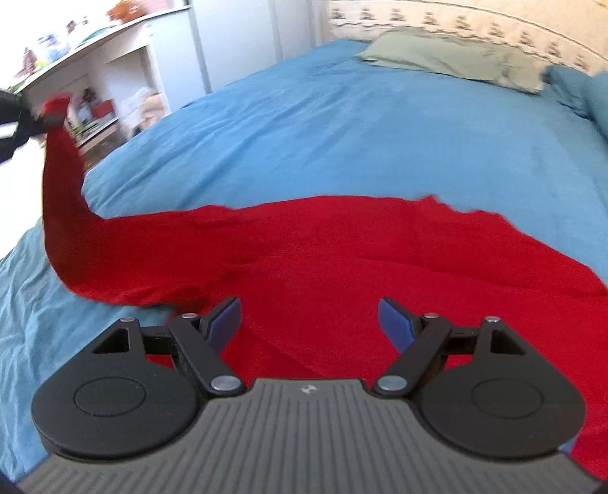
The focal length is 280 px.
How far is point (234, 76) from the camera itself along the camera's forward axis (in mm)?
874

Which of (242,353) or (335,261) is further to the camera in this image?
(335,261)

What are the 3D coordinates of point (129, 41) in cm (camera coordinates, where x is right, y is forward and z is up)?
(-55.2, 57.3, 61.5)

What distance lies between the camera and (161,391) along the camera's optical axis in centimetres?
5.1

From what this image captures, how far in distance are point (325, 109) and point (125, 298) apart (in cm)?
45.9

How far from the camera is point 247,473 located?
0.03 metres

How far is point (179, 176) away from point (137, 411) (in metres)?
0.39

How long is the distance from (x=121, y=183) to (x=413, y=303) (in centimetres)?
44.2

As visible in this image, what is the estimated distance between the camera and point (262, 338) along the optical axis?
198mm

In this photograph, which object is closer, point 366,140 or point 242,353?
point 242,353

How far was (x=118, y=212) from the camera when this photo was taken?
0.33 meters

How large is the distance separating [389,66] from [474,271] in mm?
803

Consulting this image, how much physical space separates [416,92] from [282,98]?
1.037 feet

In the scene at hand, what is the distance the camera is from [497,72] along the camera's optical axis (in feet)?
2.06

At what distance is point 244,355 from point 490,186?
13.51 inches

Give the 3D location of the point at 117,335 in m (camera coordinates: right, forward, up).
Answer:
(-0.062, 0.073, -0.031)

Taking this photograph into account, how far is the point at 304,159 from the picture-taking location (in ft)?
1.23

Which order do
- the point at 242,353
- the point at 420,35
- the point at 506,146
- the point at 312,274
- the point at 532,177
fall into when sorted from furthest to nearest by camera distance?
the point at 420,35 → the point at 506,146 → the point at 532,177 → the point at 312,274 → the point at 242,353

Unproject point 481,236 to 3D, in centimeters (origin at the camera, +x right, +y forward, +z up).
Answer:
(17.4, 24.8, 0.5)

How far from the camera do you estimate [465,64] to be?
67.1 centimetres

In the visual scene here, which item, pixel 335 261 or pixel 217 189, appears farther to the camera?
pixel 217 189

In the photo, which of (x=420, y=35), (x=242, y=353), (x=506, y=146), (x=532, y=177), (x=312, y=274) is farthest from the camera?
(x=420, y=35)

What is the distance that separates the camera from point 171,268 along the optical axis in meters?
0.26
